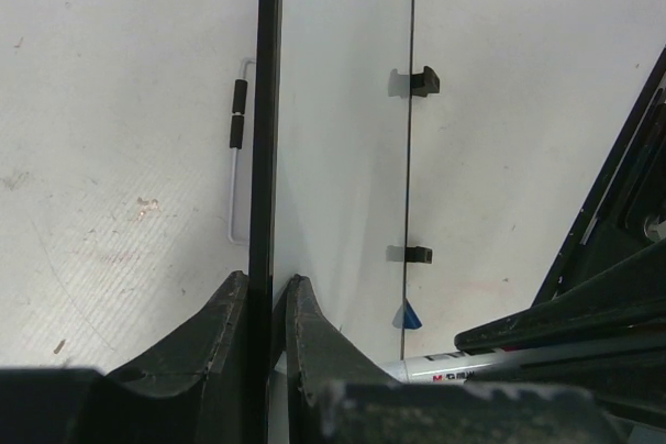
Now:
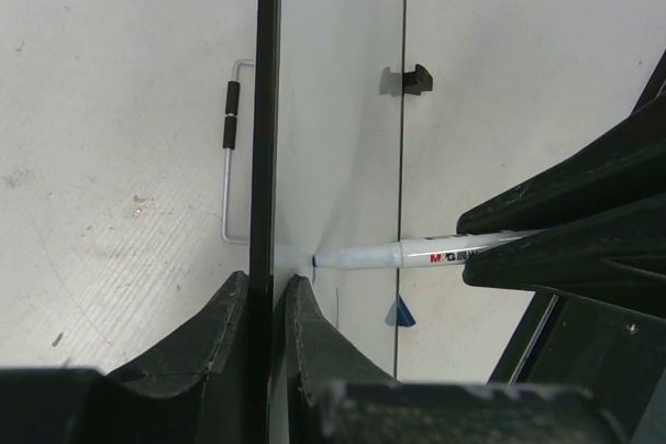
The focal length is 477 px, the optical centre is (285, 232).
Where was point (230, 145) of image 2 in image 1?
[237, 145]
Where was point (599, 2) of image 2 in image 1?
[599, 6]
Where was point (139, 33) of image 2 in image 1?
[142, 30]
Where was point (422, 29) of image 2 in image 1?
[427, 30]
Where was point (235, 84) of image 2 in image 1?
[243, 82]
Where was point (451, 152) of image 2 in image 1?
[456, 154]
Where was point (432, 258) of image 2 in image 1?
moved
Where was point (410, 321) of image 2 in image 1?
[416, 323]
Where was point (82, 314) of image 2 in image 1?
[85, 320]
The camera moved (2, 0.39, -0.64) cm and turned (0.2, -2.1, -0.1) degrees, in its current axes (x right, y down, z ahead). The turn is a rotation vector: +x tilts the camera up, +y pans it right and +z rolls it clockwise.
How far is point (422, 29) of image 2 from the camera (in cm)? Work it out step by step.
Same point in image 1: (427, 30)
Lens distortion: small
Corrected for the turn = (427, 30) rotated by (-0.2, 2.1, 0.1) degrees = (446, 30)
Disparity in x = 446 − 422 = 24 px
Pixels from centre = 446 − 285 = 161 px
Depth = (focal length × move right − pixels from centre × move ahead) ÷ disparity = (477 × 2 − 161 × (-0.64)) ÷ 24 = (954 − (-103.04)) ÷ 24 = 1057.04 ÷ 24 = 44.0 cm
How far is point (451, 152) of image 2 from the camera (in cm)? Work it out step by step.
Same point in image 1: (456, 154)
Lens distortion: small
Corrected for the turn = (456, 154) rotated by (-0.2, 2.1, 0.1) degrees = (476, 155)
Disparity in x = 476 − 451 = 25 px
Pixels from centre = 476 − 285 = 191 px
Depth = (focal length × move right − pixels from centre × move ahead) ÷ disparity = (477 × 2 − 191 × (-0.64)) ÷ 25 = (954 − (-122.24)) ÷ 25 = 1076.24 ÷ 25 = 43.0 cm
